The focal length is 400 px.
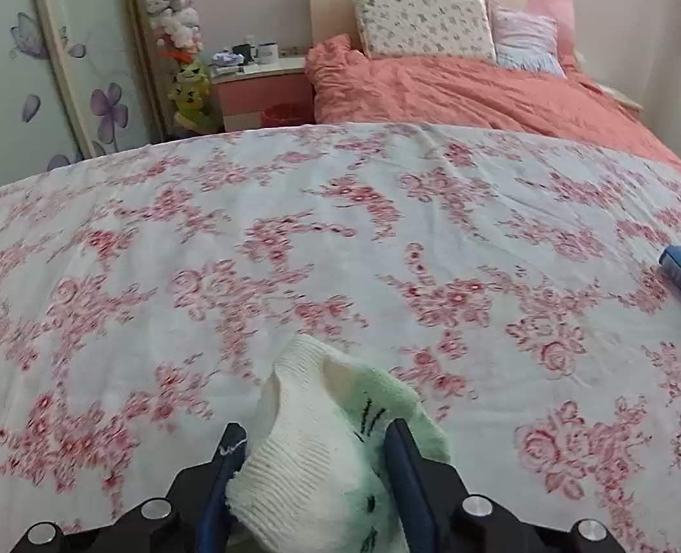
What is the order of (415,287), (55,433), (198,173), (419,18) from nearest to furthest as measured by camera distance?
1. (55,433)
2. (415,287)
3. (198,173)
4. (419,18)

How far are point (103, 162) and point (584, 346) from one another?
0.393m

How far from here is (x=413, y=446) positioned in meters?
0.094

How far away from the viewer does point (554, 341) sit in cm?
15.9

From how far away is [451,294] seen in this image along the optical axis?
0.180 m

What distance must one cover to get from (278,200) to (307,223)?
3.2cm

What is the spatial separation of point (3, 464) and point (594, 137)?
1.563 metres

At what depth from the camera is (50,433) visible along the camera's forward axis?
12.3cm

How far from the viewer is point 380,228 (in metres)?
0.217

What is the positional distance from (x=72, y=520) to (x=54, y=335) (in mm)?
100

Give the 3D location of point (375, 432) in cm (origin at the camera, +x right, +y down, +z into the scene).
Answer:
(1.0, 4.3, 10.5)

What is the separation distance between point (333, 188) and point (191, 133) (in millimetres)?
2036

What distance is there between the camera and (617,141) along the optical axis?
1130 mm

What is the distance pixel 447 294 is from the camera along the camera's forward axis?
180mm

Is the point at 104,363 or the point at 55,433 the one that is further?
the point at 104,363

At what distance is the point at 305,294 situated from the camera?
0.589 ft

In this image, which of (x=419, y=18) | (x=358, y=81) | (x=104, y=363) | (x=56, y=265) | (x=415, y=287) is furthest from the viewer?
(x=419, y=18)

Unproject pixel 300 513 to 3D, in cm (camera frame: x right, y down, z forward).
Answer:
(-0.9, 5.3, 7.9)

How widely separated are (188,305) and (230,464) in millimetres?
103

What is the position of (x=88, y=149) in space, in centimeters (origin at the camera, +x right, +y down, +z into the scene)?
(-95.0, -52.9, 126.6)

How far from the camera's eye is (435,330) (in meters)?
0.164

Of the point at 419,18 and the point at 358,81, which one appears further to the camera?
the point at 419,18

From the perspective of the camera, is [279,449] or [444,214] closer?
[279,449]
